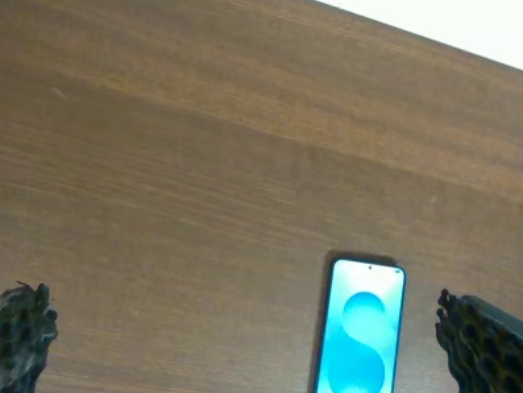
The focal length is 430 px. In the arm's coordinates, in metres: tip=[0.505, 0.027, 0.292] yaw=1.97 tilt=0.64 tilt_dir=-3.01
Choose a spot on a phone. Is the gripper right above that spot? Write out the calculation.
Phone: at (366, 282)
Spot straight below the gripper: (189, 251)
Gap right in the picture ≈ 0.170 m
Gap up in the picture ≈ -0.030 m
Picture right, in the arm's axes = (cos(yaw), sin(yaw)) = (cos(1.97), sin(1.97)) = (-0.389, 0.921)
Picture up, in the arm's axes = (-sin(yaw), cos(yaw)) = (-0.921, -0.389)
Move = gap right × picture right + gap up × picture up = 0.170 × (-0.389, 0.921) + (-0.030) × (-0.921, -0.389) = (-0.039, 0.168) m
Target = tip + move = (0.505, 0.027) + (-0.039, 0.168) = (0.466, 0.195) m
Distance to move = √((-0.039)² + 0.168²) = 0.172 m
Lined up (within 0.02 m)? 0.172 ≥ 0.02, so no
